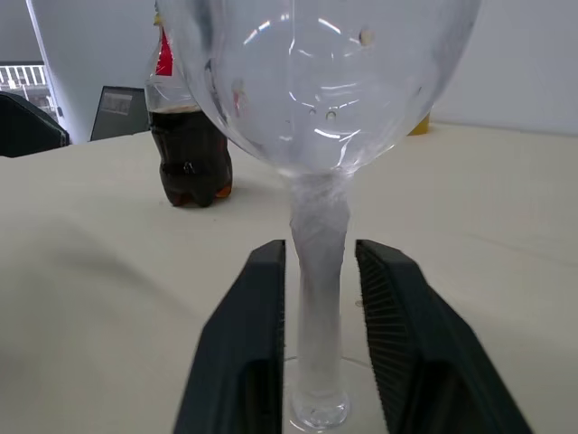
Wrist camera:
Depth of the point at (336,188) from the viewer? Use cm. A rough figure will do. -> 9
Depth of the point at (464,325) from the viewer? Use cm. A rough figure will do. -> 7
Depth of the point at (396,306) from the viewer? Use cm. A rough figure will do. -> 7
Depth of the point at (199,134) from the viewer? Use cm. A rough figure will do. -> 30
